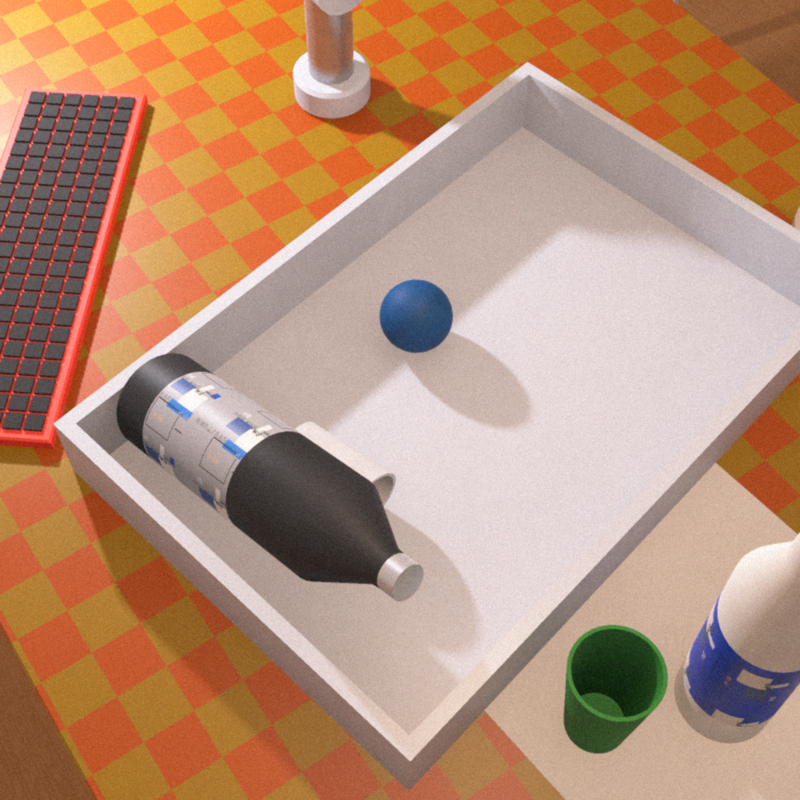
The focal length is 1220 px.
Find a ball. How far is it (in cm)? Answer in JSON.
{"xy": [416, 316], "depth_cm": 107.1}
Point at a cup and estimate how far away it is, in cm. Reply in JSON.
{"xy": [611, 686], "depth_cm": 93.0}
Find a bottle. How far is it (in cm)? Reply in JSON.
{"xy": [264, 477], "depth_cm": 89.5}
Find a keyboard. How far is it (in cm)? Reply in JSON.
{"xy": [55, 244], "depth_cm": 117.7}
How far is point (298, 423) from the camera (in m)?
1.08
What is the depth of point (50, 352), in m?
1.10
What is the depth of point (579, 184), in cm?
124.0
